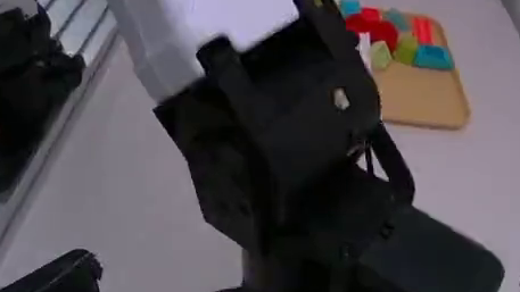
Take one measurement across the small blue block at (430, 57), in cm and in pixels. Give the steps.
True span ≈ 5.8 cm
Edge pixels: (416, 55), (452, 60)
Apparent span = √((452 − 416)² + (60 − 55)²) = 36 px
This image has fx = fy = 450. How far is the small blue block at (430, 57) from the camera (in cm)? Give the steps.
Distance from the camera = focal length × true span ÷ apparent span = 450 × 5.8 ÷ 36 = 72.5 cm
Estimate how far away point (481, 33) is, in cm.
80.2
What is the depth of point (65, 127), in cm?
51.9
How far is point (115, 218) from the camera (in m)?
0.459
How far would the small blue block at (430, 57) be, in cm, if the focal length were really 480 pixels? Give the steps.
Distance from the camera = focal length × true span ÷ apparent span = 480 × 5.8 ÷ 36 = 77.3 cm
